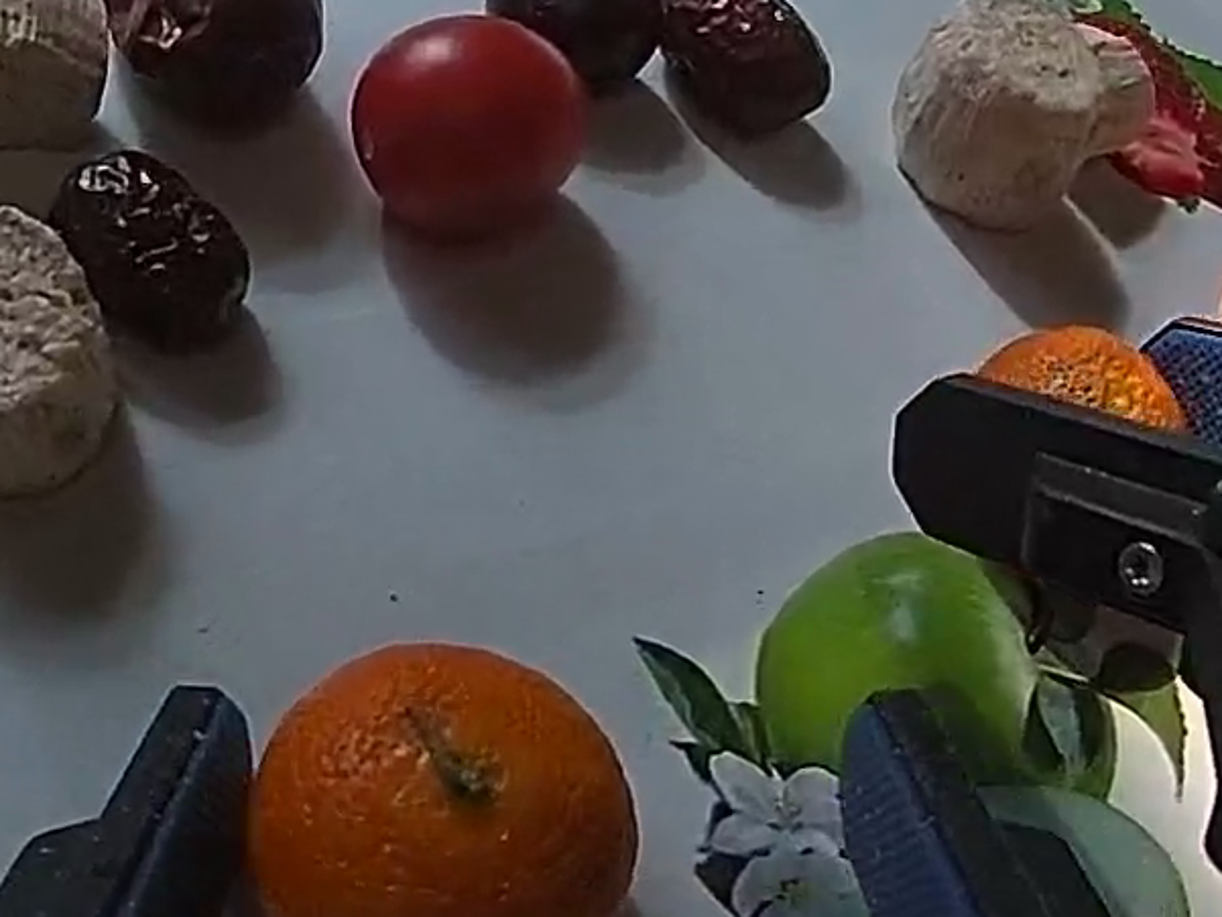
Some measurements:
<question>Planning a pinch grasp: is the tomato at pixel (468, 120) narrower than the 0.5 inches finger gap? (yes/no)</question>
<answer>no</answer>
<question>Depth estimate for the tomato at pixel (468, 120), please. Give it in inches.</question>
<answer>Approximately 6.1 inches.</answer>
<question>Find the depth of the orange at pixel (444, 828). Give it in inches.</question>
<answer>Roughly 3.8 inches.</answer>
